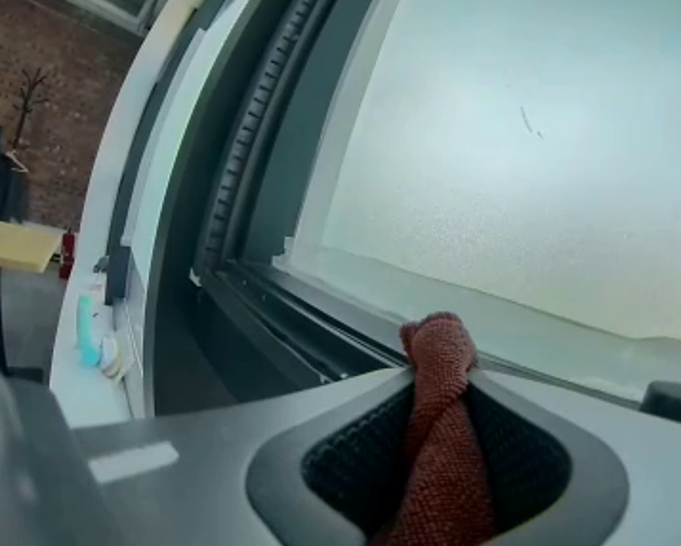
(1) For the spot at column 498, row 317 and the spot at column 538, row 413, how much farther from the camera is the first, in centimetres? Use a full sentence.
Solution: The depth gap between the spot at column 538, row 413 and the farther spot at column 498, row 317 is 9.4 cm.
(2) For the spot at column 399, row 12 and the spot at column 676, row 172, how much farther from the camera is the first, in centimetres? Use a full sentence.
Solution: The depth gap between the spot at column 676, row 172 and the farther spot at column 399, row 12 is 17.1 cm.
(3) For the spot at column 449, row 195 and the spot at column 651, row 151, how much farther from the camera is the first, in centimetres? Use a full sentence.
Solution: The depth gap between the spot at column 651, row 151 and the farther spot at column 449, row 195 is 10.2 cm.
(4) How far is the spot at column 430, row 336 from where the picture was taken, in centimetres? Use a full sentence.
Solution: The scene depth at the spot at column 430, row 336 is 10.2 cm.
(5) Next, the distance between the spot at column 651, row 151 and the spot at column 538, row 413. Use centimetres. Use a full sentence.
Solution: The segment joining the spot at column 651, row 151 and the spot at column 538, row 413 has a length of 15.8 cm.
(6) How far are the spot at column 676, row 172 and the spot at column 399, row 12 from each other, in centimetres? Use a full sentence.
Solution: A string stretched from the spot at column 676, row 172 to the spot at column 399, row 12 would measure 32.3 cm.
(7) What's the straight distance from the spot at column 498, row 317 over to the spot at column 430, row 336, in centimetres? Use a full sentence.
Solution: A straight line from the spot at column 498, row 317 to the spot at column 430, row 336 would be 8.3 cm long.
